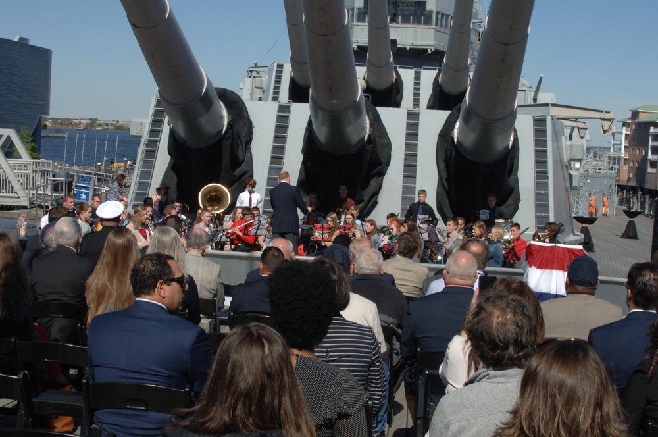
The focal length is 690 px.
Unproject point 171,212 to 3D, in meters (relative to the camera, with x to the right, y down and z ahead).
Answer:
(-1.95, -0.08, 8.46)

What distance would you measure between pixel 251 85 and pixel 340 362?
16200 millimetres

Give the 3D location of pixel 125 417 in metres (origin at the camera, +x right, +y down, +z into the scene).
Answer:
(-0.82, 0.80, 2.75)

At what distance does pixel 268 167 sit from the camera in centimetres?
1043

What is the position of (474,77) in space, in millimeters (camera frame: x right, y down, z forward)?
(1701, -1647, 7996)

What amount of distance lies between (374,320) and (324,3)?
12.9ft

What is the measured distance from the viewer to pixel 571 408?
5.93 ft

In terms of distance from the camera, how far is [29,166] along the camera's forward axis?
16.1m

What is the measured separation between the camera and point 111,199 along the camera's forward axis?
1068 cm

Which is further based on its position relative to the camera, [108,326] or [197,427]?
[108,326]

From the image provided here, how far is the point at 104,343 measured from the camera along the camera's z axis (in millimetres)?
2795

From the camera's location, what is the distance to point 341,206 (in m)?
9.50

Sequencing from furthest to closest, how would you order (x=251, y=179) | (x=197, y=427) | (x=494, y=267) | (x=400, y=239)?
(x=251, y=179), (x=494, y=267), (x=400, y=239), (x=197, y=427)

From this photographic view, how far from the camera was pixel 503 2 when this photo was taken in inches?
263

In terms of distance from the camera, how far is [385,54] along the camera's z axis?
12.4 metres

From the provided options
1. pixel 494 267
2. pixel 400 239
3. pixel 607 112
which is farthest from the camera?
pixel 607 112

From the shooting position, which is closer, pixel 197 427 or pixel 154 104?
pixel 197 427

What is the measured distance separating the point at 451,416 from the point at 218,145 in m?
8.05

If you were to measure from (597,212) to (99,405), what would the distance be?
26.5 m

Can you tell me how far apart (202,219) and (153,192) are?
6.44 feet

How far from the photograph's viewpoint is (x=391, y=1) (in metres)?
18.1

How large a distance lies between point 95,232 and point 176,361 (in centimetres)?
305

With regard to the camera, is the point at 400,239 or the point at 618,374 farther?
the point at 400,239
